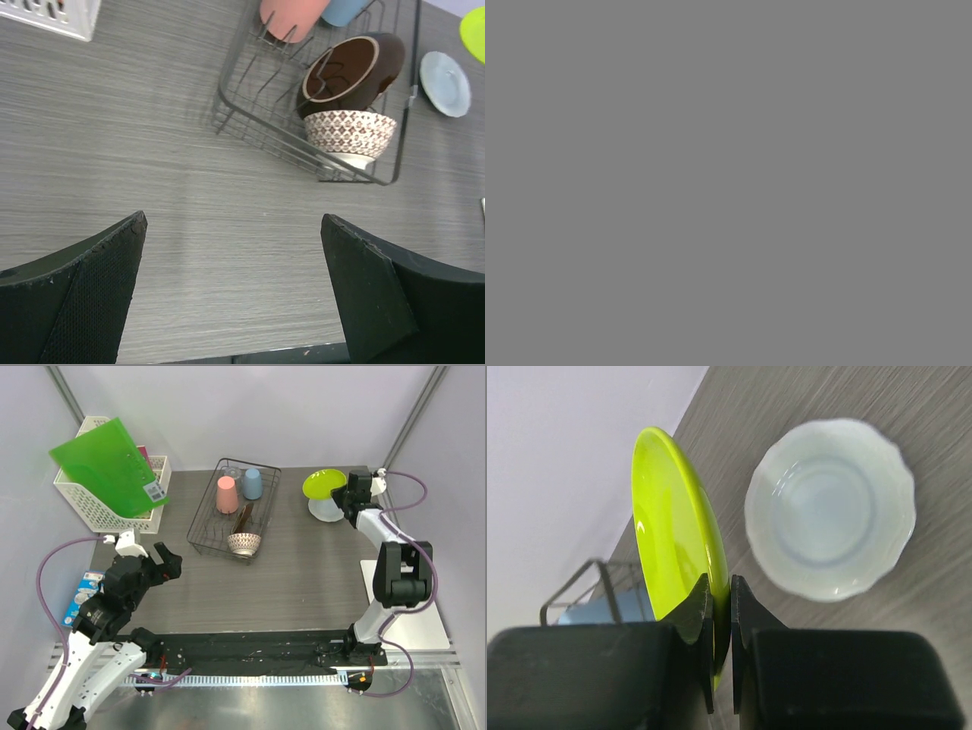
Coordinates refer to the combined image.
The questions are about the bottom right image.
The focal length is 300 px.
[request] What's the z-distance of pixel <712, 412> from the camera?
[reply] around 14 in
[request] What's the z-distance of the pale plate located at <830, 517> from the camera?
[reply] around 10 in
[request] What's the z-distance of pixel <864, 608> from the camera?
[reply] around 9 in
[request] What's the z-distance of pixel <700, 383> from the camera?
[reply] around 14 in
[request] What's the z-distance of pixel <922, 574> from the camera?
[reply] around 8 in
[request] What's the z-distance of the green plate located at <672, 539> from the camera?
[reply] around 8 in
